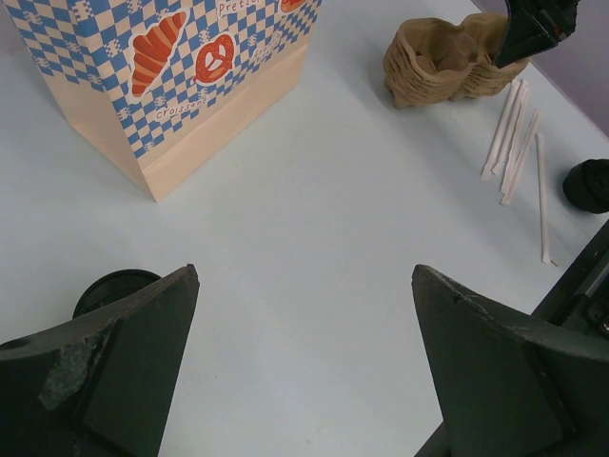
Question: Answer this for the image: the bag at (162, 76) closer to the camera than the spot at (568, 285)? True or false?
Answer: true

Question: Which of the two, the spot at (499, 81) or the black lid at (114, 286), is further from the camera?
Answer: the spot at (499, 81)

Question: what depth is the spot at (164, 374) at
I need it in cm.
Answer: 11.7 cm

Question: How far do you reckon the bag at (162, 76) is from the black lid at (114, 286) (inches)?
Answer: 7.2 in

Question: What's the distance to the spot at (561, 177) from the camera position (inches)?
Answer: 24.7 in

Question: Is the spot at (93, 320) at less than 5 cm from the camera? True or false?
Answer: false

